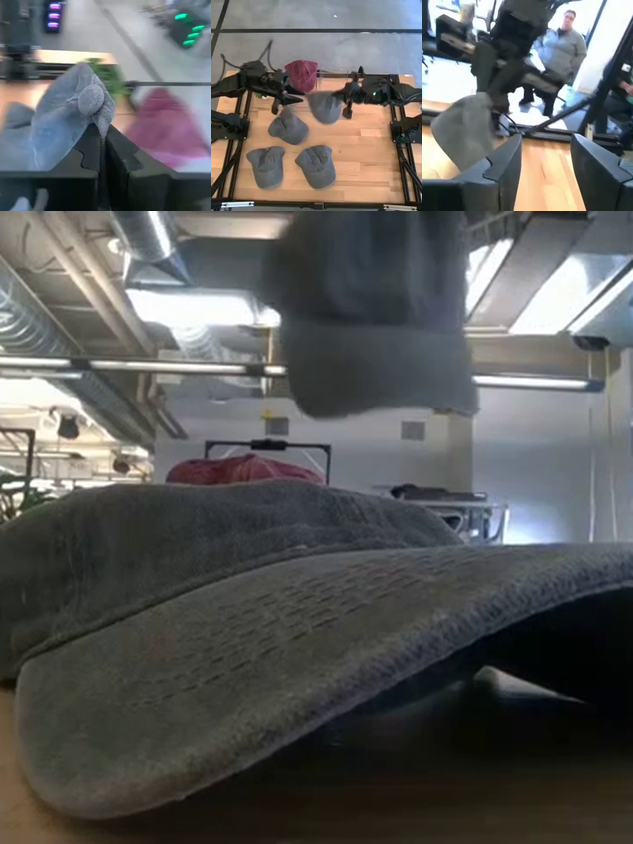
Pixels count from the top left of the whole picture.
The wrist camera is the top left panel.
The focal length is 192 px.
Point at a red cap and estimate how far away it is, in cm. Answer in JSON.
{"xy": [167, 126], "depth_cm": 38.9}
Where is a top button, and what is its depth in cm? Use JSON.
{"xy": [91, 100], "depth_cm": 10.5}
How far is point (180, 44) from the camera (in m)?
3.333
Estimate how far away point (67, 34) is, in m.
2.806
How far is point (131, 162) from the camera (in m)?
0.065
